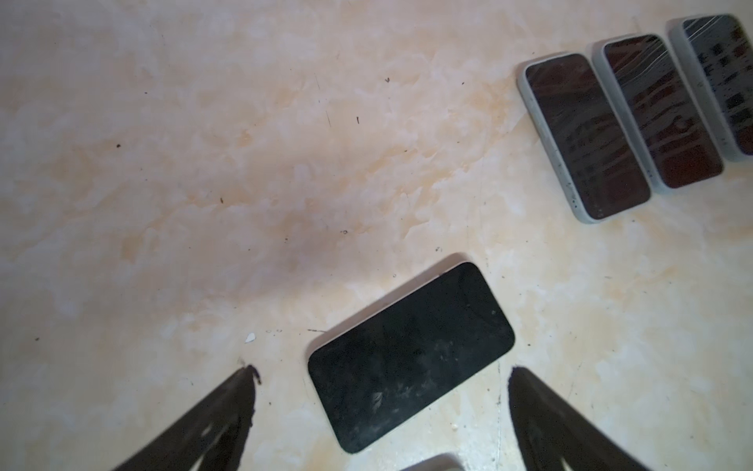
In this wrist-cam shot, is the phone at pixel [427, 342] right of the fingers? (Y/N)
Y
What's the camera depth reading for the phone at pixel [427, 342]? (Unit: centimeters) Tell me briefly.
Maybe 19.6 cm.
